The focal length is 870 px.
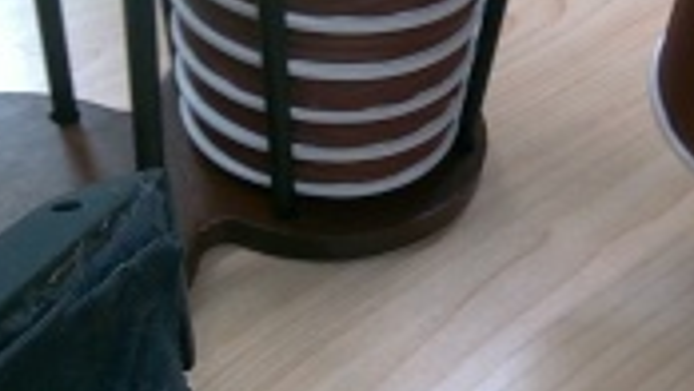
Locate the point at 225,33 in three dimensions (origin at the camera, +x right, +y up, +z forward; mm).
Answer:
(-29, 40, 227)

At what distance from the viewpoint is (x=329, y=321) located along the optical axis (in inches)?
9.66

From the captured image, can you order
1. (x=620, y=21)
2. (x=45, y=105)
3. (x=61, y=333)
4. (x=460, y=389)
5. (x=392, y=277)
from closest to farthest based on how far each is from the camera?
(x=61, y=333) < (x=460, y=389) < (x=392, y=277) < (x=45, y=105) < (x=620, y=21)

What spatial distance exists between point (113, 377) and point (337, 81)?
0.153 metres

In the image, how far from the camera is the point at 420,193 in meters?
0.266

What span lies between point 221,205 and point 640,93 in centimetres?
17.6

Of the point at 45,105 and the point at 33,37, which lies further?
the point at 33,37

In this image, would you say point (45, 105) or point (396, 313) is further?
point (45, 105)

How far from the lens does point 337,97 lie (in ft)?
0.755

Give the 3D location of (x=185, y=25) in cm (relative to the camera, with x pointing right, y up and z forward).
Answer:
(-4.1, 4.5, 24.3)

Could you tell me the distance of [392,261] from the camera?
0.262 m

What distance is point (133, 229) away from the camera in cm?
8.3

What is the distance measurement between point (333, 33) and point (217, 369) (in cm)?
9.0

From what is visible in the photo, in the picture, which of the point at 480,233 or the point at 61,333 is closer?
the point at 61,333

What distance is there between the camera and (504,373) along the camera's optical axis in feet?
0.770

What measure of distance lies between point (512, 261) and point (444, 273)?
0.072ft

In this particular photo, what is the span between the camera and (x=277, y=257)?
0.857 feet

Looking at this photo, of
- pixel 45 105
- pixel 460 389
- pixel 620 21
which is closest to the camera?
pixel 460 389

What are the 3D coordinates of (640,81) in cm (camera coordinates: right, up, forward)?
(12.0, 4.7, 34.2)

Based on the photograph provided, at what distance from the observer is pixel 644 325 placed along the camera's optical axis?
0.814 ft

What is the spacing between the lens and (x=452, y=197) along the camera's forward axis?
10.51 inches

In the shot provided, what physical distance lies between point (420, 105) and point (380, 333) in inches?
2.51

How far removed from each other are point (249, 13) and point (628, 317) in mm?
138
